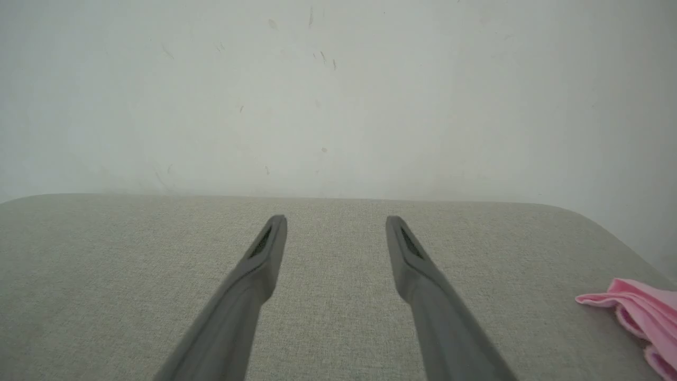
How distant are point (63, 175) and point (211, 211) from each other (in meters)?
0.553

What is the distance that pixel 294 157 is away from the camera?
0.528 meters

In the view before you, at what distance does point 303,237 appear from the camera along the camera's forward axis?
0.320 m

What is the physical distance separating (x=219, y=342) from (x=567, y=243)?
16.07 inches

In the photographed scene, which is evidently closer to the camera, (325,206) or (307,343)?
(307,343)

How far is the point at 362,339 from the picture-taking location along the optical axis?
0.668 ft

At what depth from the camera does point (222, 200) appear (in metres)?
0.428

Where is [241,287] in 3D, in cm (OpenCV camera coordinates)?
(-2.7, 2.9, 7.6)

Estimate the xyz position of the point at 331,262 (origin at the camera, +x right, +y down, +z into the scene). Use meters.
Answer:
(-0.005, 0.078, 0.278)

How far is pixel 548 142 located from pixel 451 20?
10.76 inches

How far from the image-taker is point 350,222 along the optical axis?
35.0 cm

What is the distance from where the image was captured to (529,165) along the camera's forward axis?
0.479 meters

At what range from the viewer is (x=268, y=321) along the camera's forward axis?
8.51 inches

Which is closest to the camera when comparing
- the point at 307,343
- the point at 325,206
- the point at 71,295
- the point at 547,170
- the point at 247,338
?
the point at 247,338

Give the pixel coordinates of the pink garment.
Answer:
(635, 312)

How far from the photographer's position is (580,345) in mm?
198

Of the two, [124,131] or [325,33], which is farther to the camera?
[124,131]

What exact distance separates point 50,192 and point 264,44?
0.722m
